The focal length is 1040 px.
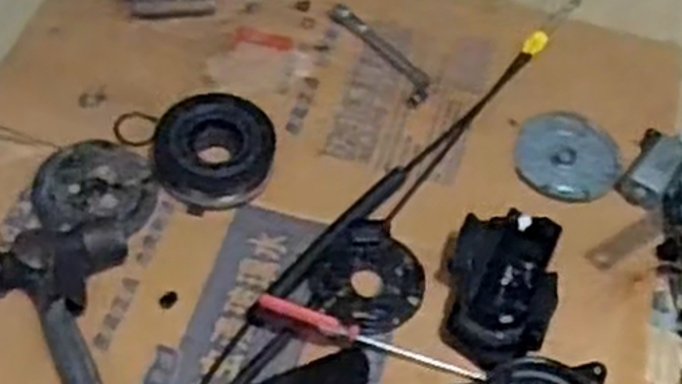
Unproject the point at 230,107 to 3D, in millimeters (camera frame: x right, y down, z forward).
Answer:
(-99, -76, 941)

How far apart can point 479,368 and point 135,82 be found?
0.441 m

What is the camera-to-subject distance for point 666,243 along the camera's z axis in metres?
0.938

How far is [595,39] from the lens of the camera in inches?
42.30

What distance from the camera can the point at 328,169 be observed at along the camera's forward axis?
0.969m

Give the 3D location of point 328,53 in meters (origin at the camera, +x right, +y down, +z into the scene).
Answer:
(-0.012, -0.139, 1.060)

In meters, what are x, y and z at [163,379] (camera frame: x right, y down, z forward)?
(-0.141, 0.149, 0.824)

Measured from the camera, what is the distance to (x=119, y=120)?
988 mm

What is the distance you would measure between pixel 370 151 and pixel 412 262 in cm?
13.9

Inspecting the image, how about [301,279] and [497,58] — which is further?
[497,58]

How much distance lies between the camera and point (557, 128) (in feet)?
3.307

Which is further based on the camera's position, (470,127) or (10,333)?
(470,127)

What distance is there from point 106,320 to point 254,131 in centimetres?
21.6

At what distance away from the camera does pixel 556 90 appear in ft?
3.403

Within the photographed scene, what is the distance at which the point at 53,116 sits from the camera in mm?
991

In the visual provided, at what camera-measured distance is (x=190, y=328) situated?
85.7cm

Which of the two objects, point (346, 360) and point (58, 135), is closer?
point (346, 360)

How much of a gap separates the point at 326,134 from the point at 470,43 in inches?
7.48

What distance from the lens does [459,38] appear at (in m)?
1.077

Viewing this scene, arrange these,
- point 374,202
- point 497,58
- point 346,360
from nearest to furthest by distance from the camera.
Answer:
point 346,360 < point 374,202 < point 497,58

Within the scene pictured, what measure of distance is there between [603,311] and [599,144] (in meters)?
0.188

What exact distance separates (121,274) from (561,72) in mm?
479

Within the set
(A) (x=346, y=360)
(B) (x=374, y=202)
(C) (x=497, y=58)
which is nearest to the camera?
(A) (x=346, y=360)
